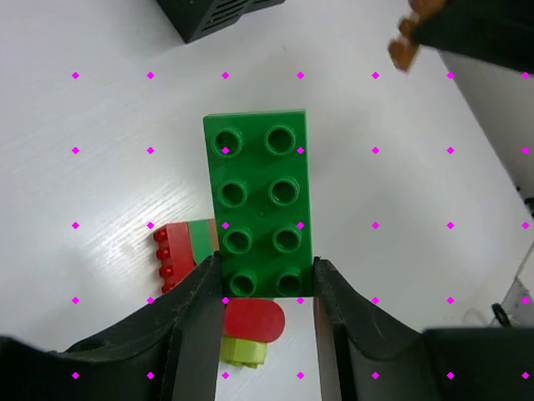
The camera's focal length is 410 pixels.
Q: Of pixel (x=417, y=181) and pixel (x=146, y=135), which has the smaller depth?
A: pixel (x=146, y=135)
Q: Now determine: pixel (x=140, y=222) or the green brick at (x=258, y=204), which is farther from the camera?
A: pixel (x=140, y=222)
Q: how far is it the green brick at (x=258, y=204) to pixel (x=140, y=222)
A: 267 millimeters
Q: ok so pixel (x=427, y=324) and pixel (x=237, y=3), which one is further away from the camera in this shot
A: pixel (x=427, y=324)
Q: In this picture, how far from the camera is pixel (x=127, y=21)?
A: 410 millimeters
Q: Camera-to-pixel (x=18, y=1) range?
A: 367 millimeters
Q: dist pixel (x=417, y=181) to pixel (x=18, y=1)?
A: 485 millimeters
